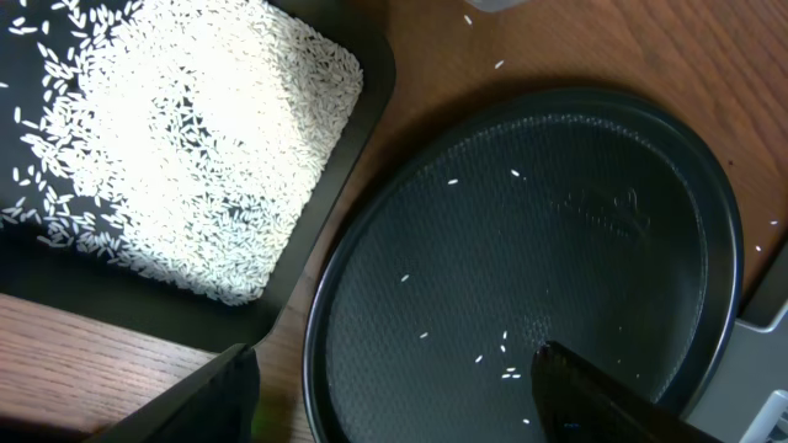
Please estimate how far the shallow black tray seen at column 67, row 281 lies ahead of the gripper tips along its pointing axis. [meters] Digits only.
0.097
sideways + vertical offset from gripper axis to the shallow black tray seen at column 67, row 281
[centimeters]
16.9 to the left, 4.4 down
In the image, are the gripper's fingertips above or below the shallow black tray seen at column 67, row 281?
below
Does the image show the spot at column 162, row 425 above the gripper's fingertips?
no
